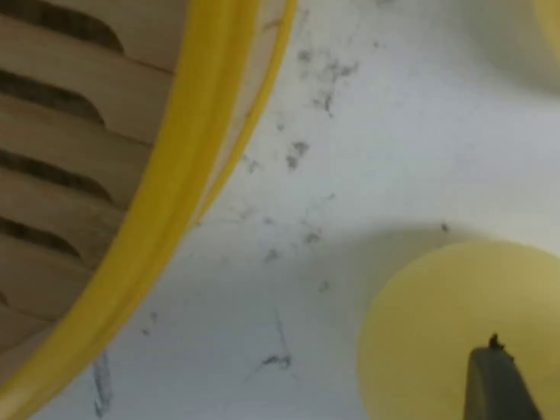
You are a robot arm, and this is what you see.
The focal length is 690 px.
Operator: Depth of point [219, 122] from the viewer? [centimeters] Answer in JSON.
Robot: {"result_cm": 8.6}
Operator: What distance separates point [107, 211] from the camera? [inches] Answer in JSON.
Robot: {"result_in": 5.1}
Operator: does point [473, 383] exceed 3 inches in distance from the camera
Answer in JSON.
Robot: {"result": true}
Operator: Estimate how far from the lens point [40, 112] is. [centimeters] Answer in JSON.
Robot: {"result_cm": 12.7}
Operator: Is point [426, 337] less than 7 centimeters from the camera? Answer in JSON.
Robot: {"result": false}
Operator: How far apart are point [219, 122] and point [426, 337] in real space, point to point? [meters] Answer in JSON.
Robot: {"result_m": 0.066}
